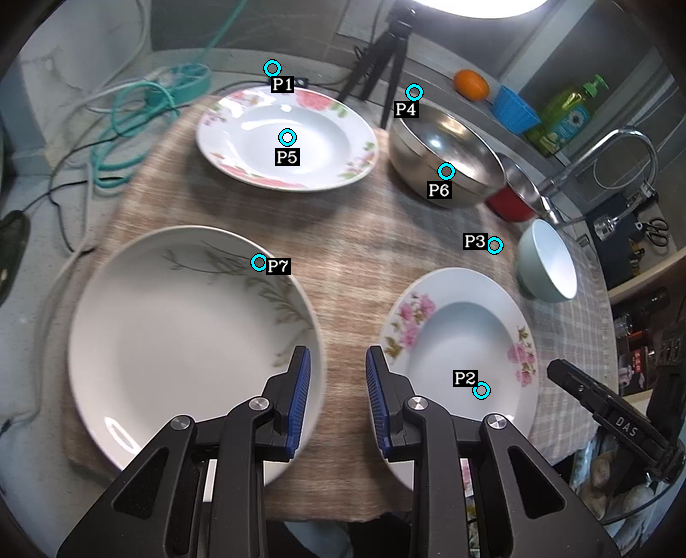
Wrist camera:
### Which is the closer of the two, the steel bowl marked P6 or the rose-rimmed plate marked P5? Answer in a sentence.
Comparing the steel bowl marked P6 and the rose-rimmed plate marked P5, the smaller distance from the camera belongs to the steel bowl.

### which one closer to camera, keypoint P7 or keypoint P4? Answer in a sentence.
Of keypoint P7 and keypoint P4, the lower depth value goes to keypoint P7.

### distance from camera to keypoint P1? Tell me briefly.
The depth of keypoint P1 is 33.6 centimetres.

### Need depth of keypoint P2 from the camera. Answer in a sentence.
Judging by eye, keypoint P2 is 20.8 centimetres from the camera.

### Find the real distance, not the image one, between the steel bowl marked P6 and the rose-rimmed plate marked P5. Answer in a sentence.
The segment joining the steel bowl marked P6 and the rose-rimmed plate marked P5 has a length of 16.7 centimetres.

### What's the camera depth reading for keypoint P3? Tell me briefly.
Keypoint P3 is at a depth of 28.7 centimetres.

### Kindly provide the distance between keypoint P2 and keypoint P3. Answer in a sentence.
The actual distance between keypoint P2 and keypoint P3 is close to 17.9 centimetres.

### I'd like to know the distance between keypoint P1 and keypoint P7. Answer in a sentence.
A string stretched from keypoint P1 to keypoint P7 would measure 40.6 centimetres.

